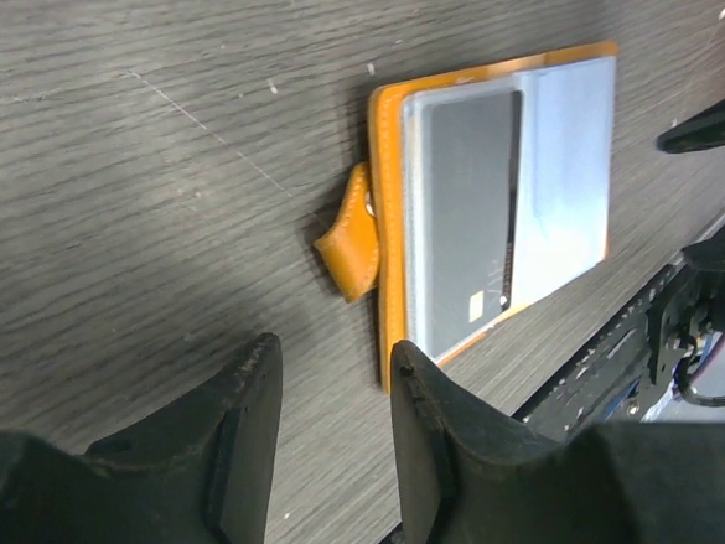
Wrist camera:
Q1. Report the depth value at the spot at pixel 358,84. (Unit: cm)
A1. Looks like 15.2 cm.

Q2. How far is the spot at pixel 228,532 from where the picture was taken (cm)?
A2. Depth: 7.8 cm.

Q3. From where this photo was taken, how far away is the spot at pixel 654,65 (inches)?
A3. 11.2 in from the camera.

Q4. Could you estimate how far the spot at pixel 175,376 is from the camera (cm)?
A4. 13.2 cm from the camera.

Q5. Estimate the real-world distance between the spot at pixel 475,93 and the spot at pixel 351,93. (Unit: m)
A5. It's about 0.043 m.

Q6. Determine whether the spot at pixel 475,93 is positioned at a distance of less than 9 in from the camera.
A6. Yes

